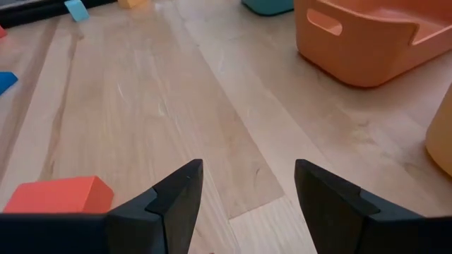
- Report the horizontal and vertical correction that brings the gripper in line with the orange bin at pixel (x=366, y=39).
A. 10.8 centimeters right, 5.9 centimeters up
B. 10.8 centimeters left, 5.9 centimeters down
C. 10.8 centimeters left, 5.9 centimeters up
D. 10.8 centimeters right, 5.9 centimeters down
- A
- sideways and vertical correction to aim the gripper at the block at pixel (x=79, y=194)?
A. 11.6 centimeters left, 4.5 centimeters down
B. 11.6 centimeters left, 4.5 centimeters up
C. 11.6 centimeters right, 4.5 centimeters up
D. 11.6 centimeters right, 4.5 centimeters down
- A
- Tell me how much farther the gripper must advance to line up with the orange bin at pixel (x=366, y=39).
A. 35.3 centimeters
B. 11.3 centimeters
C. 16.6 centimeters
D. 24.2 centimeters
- B
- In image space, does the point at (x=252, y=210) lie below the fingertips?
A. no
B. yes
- B
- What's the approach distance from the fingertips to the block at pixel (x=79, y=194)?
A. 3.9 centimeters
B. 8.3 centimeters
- A
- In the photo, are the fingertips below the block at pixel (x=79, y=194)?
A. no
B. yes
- A
